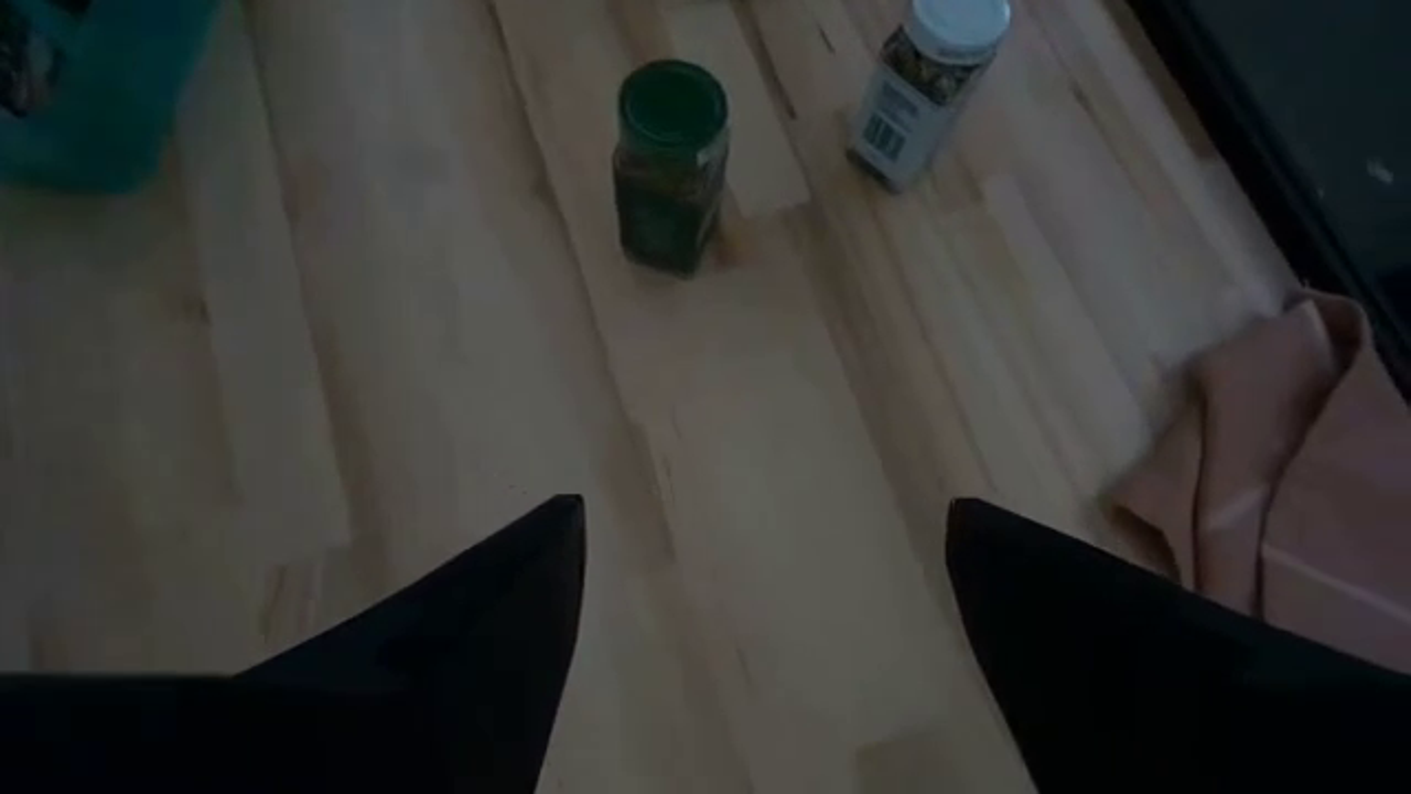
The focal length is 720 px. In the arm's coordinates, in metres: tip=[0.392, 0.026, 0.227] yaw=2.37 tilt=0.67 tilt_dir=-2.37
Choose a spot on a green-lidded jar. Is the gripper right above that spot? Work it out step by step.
Green-lidded jar: at (671, 133)
Where the gripper would land: (725, 595)
Error right in the picture ≈ -0.025 m
Error up in the picture ≈ 0.171 m
Picture right, in the arm's axes = (cos(yaw), sin(yaw)) = (cos(2.37), sin(2.37)) = (-0.717, 0.697)
Picture up, in the arm's axes = (-sin(yaw), cos(yaw)) = (-0.697, -0.717)
Move = error right * picture right + error up * picture up = -0.025 * (-0.717, 0.697) + 0.171 * (-0.697, -0.717) = (-0.101, -0.140) m
New position = tip + move = (0.392, 0.026) + (-0.101, -0.140) = (0.291, -0.114) m
Length of the move = sqrt((-0.101)^2 + (-0.140)^2) = 0.173 m
Lined up (within 0.02 m)? 0.173 >= 0.02, so no
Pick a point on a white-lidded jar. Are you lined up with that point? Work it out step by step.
White-lidded jar: at (927, 80)
Where the gripper would land: (725, 595)
Error right in the picture ≈ 0.092 m
Error up in the picture ≈ 0.226 m
Picture right, in the arm's axes = (cos(yaw), sin(yaw)) = (cos(2.37), sin(2.37)) = (-0.717, 0.697)
Picture up, in the arm's axes = (-sin(yaw), cos(yaw)) = (-0.697, -0.717)
Move = error right * picture right + error up * picture up = 0.092 * (-0.717, 0.697) + 0.226 * (-0.697, -0.717) = (-0.223, -0.098) m
New position = tip + move = (0.392, 0.026) + (-0.223, -0.098) = (0.169, -0.072) m
Length of the move = sqrt((-0.223)^2 + (-0.098)^2) = 0.244 m
Lined up (within 0.02 m)? 0.244 >= 0.02, so no
